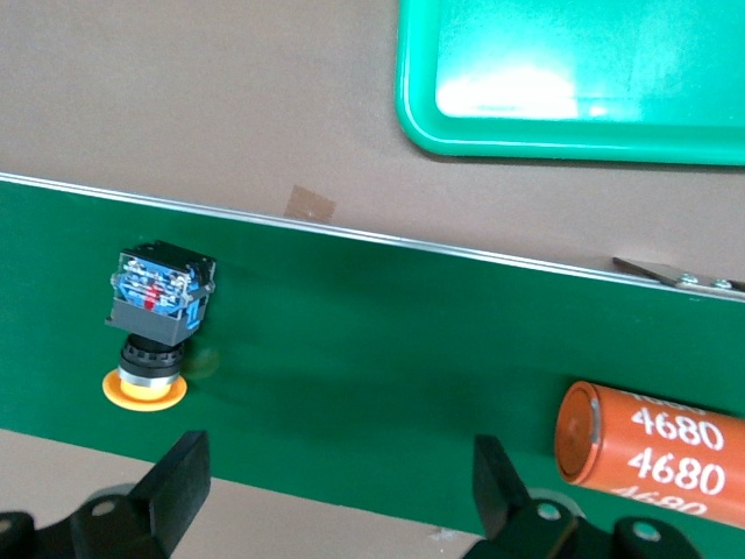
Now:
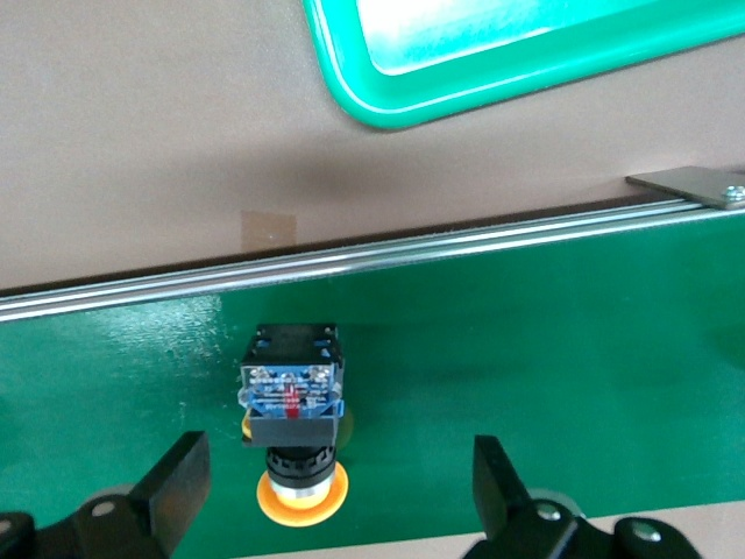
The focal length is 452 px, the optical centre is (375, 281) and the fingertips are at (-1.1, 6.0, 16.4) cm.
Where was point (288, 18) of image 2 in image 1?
[383, 52]
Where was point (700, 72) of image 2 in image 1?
[692, 191]
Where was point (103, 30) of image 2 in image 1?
[244, 18]
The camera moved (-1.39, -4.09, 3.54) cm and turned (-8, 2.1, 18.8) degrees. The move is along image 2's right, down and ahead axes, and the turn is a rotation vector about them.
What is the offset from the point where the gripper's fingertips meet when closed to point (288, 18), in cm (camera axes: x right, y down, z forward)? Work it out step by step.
Match in image 1: (383, 52)
Lens distortion: small
With the camera's turn undone = (383, 52) rotated by (8, -2.1, -18.8) degrees = (275, -20)
Shift in y = -20 - 18 = -38 px
Pixels from centre = -20 - 281 = -301 px
Depth = (focal length × move down - pixels from centre × move ahead) / shift = (452 × (-4.09) - (-301) × 3.54) / (-38) = (-1848.68 - (-1065.54)) / (-38) = -783.14 / (-38) = 20.6 cm
Right of the camera ≈ -4.0 cm
Down from the camera ≈ -12.2 cm
Offset = (right, down, depth) - fingertips = (-4.0, -12.2, 20.6) - (-1.1, 6.0, 16.4) = (-2.9, -18.2, 4.2) cm
Is that point where the fingertips would close? no
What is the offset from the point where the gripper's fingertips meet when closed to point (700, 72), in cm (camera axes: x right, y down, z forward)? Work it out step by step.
Match in image 1: (692, 191)
Lens distortion: small
With the camera's turn undone = (692, 191) rotated by (8, -2.1, -18.8) degrees = (627, 28)
Shift in x = 627 - 700 = -73 px
Pixels from centre = 627 - 375 = 252 px
Depth = (focal length × move right - pixels from centre × move ahead) / shift = (452 × (-1.39) - 252 × 3.54) / (-73) = (-628.28 - 892.08) / (-73) = -1520.36 / (-73) = 20.8 cm
Right of the camera ≈ 15.1 cm
Down from the camera ≈ -9.7 cm
Offset = (right, down, depth) - fingertips = (15.1, -9.7, 20.8) - (-1.1, 6.0, 16.4) = (16.2, -15.7, 4.4) cm
Is that point where the fingertips would close? no
